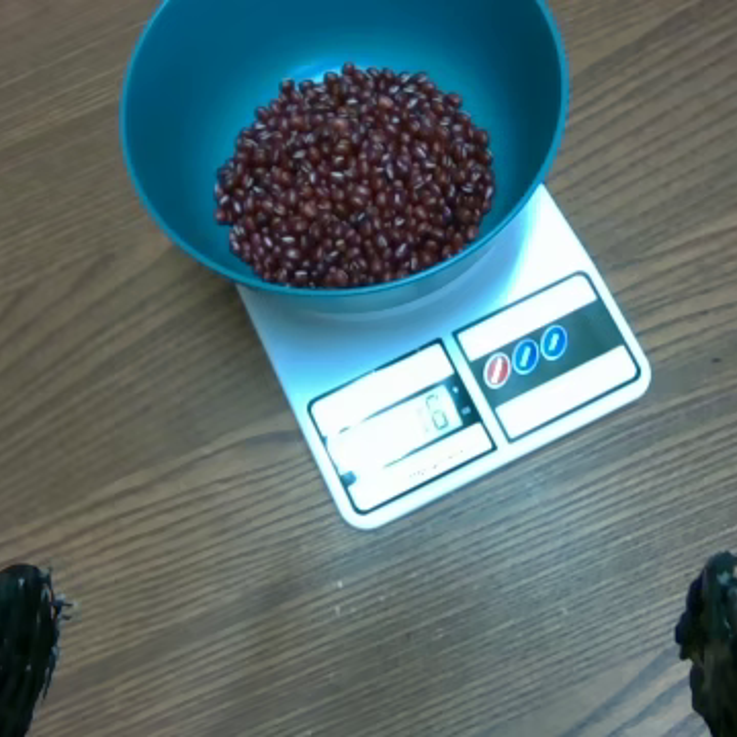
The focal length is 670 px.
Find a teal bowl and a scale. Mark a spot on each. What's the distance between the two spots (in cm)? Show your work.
Teal bowl: at (220, 50), depth ≈ 28.8 cm
Scale: at (432, 385), depth ≈ 29.7 cm
Gap across the image ≈ 17.3 cm
Depth gap = 29.7 - 28.8 = 0.9 cm
Distance = √(gap across the image² + depth gap²) = √(17.3² + 0.9²) = 17.3 cm
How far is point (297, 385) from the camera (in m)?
0.300
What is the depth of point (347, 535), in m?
0.301
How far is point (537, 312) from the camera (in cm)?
30.1
